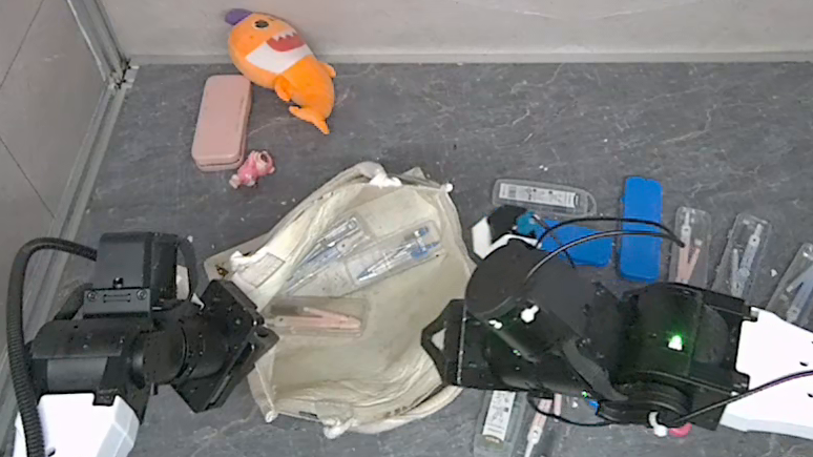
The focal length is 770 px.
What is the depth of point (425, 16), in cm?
120.7
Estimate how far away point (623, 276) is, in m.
0.982
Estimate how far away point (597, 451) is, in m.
0.848
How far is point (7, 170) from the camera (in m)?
1.005
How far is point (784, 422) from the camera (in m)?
0.456
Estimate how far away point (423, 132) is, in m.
1.145
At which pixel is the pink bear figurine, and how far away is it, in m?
(256, 165), 1.072 m
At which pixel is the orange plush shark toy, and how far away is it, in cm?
(269, 53), 112.9 cm
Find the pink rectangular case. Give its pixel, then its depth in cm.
(222, 121), 112.6 cm
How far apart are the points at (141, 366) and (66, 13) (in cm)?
78.5
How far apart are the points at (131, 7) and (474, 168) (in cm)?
59.1
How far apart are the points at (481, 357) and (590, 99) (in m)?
0.658
